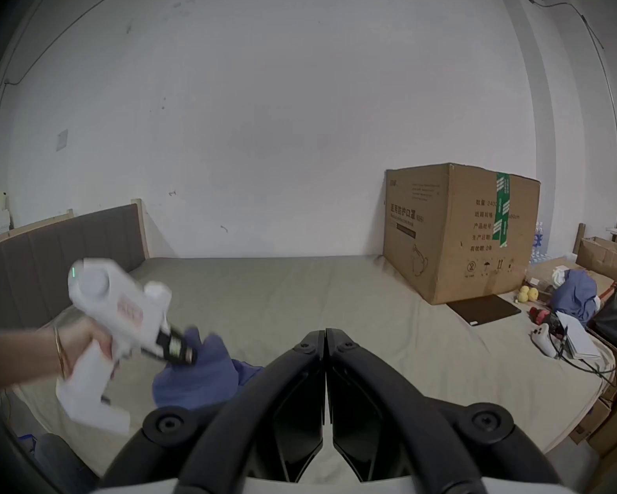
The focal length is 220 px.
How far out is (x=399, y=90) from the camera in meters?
1.008

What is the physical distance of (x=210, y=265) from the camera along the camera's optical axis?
1.128 metres

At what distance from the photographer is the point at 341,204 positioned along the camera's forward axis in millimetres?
1214

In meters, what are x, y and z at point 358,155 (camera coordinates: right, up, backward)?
(0.268, 0.504, -1.133)

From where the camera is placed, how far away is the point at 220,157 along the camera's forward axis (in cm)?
112.8

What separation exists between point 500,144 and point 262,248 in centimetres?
178.0

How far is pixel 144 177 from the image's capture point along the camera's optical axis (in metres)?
1.139

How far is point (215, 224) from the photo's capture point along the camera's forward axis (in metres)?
1.231

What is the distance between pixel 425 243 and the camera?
76.5cm

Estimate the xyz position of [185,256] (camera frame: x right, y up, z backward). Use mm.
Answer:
(-782, -69, -1287)

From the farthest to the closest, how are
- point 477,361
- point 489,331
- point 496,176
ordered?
point 496,176 → point 489,331 → point 477,361

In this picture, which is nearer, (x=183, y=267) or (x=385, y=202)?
(x=183, y=267)

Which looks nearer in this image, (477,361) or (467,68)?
(477,361)

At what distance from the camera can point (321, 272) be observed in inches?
40.99

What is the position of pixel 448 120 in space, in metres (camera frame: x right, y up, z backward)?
(0.853, 0.779, -1.048)

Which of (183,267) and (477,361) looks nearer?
(477,361)

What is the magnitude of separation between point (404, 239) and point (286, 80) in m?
1.056

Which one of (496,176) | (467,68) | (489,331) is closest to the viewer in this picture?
(489,331)

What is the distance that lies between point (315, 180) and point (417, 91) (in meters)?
0.839

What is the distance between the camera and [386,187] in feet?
3.855

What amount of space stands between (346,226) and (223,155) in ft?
2.651

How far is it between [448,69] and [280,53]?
3.507 feet

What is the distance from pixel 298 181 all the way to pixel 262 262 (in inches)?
18.66
